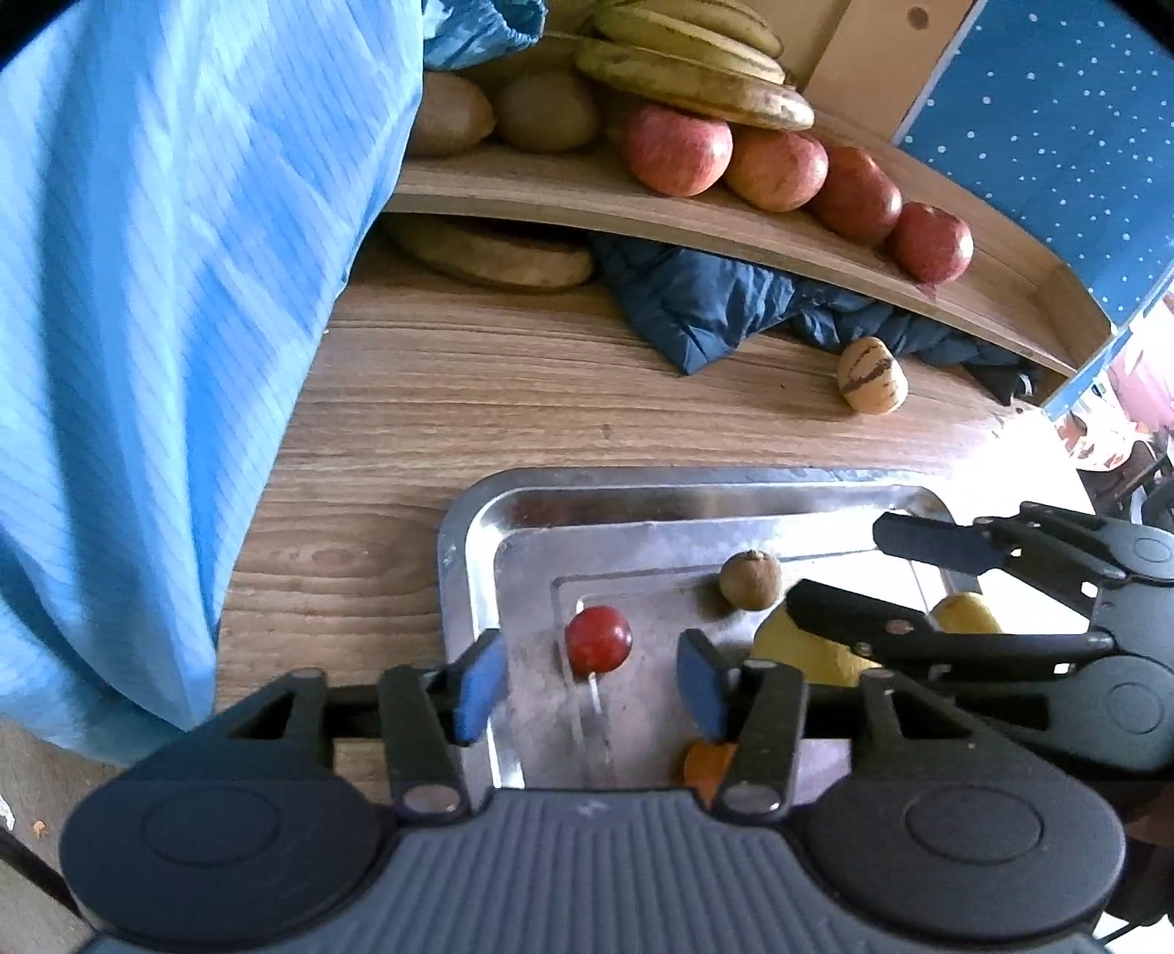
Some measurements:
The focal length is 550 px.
Plotting raw top-origin pixel (x, y) centers on a standard y-up chart, which point sits nearer the chart's bottom, the orange fruit at x=704, y=764 or the striped pale fruit at x=872, y=378?

The striped pale fruit

If the small red fruit at x=599, y=638 were pushed sideways until it fit snugly against the striped pale fruit at x=872, y=378, which way would it travel in the photo, right or left?

Right

From the viewpoint of someone standing in front of the camera but facing toward the lens, on which side, right or left, does the small red fruit at x=599, y=638 sit relative to the yellow fruit at x=799, y=649?

Right

